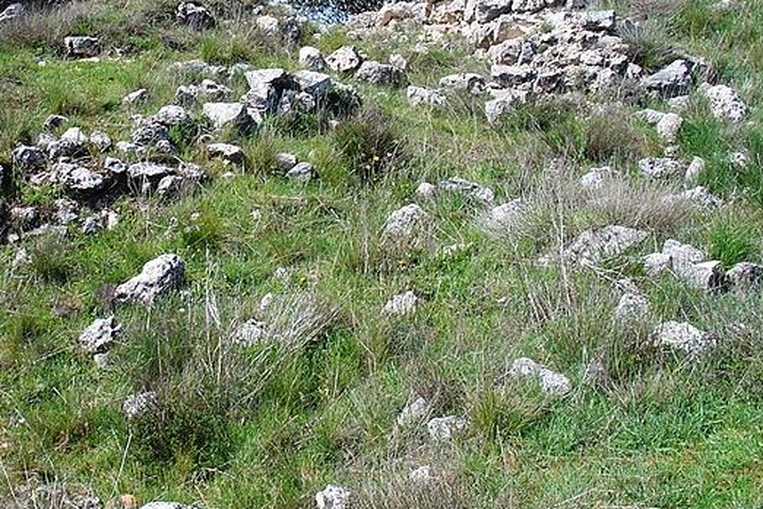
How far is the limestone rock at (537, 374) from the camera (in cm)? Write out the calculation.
Endpoints: (512, 364), (568, 391)
Actual span: about 28.8 cm
Span in pixels = sqrt((568 - 512)^2 + (391 - 364)^2) = 62 px
Focal length: about 870 px
Distance from the camera = focal length * actual span / span in pixels = 870 * 28.8 / 62 = 404.1 cm
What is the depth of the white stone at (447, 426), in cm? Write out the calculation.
Endpoints: (426, 430), (467, 425)
Actual span: about 17.5 cm
Span in pixels = sqrt((467 - 426)^2 + (430 - 425)^2) = 41 px
Distance from the camera = focal length * actual span / span in pixels = 870 * 17.5 / 41 = 371.3 cm
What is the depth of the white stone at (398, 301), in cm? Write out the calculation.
Endpoints: (382, 310), (419, 299)
Actual span: about 21.9 cm
Span in pixels = sqrt((419 - 382)^2 + (310 - 299)^2) = 39 px
Distance from the camera = focal length * actual span / span in pixels = 870 * 21.9 / 39 = 488.5 cm
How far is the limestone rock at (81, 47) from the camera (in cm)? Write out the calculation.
Endpoints: (63, 46), (100, 46)
Actual span: about 38.3 cm
Span in pixels = 100 - 63 = 37 px
Distance from the camera = focal length * actual span / span in pixels = 870 * 38.3 / 37 = 900.6 cm
